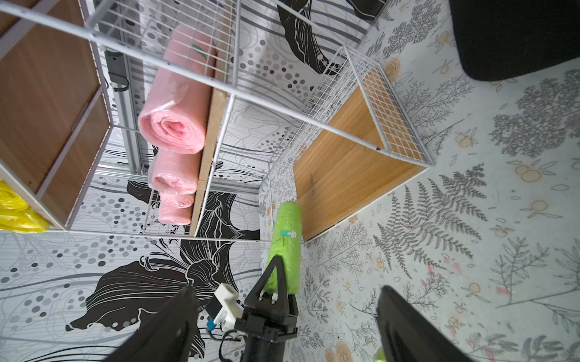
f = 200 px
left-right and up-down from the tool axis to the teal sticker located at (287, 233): left 2 millimetres, down 153 millimetres
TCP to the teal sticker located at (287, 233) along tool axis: 223 millimetres
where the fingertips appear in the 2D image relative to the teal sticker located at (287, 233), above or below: below
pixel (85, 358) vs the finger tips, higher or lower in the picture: lower
